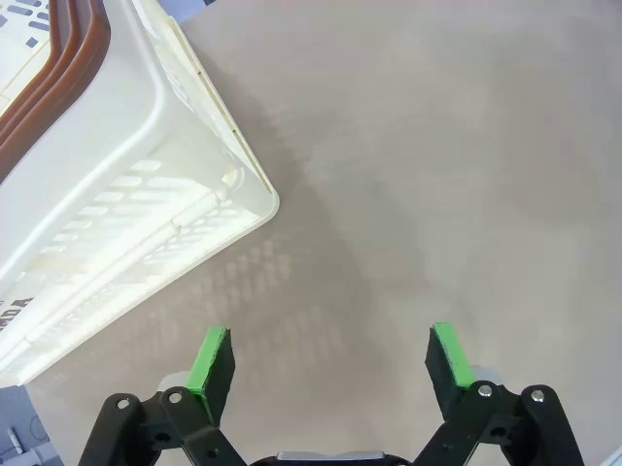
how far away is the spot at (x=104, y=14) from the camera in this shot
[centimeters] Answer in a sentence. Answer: That's 7.0 centimetres.
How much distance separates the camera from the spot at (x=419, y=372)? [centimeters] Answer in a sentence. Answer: Its depth is about 23.5 centimetres.
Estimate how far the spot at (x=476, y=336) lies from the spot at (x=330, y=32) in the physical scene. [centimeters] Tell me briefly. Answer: Around 27.8 centimetres, point to point.
